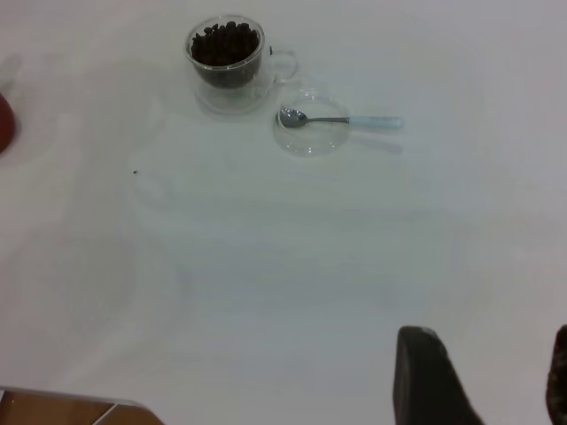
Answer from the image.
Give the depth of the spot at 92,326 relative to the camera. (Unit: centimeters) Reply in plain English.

Roughly 49.8cm.

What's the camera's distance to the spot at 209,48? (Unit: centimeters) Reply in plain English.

57.8cm from the camera.

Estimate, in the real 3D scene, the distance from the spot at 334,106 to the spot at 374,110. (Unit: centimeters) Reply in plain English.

Around 4.5cm, point to point.

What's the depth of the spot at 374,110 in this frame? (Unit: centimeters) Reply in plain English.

Maybe 60.7cm.

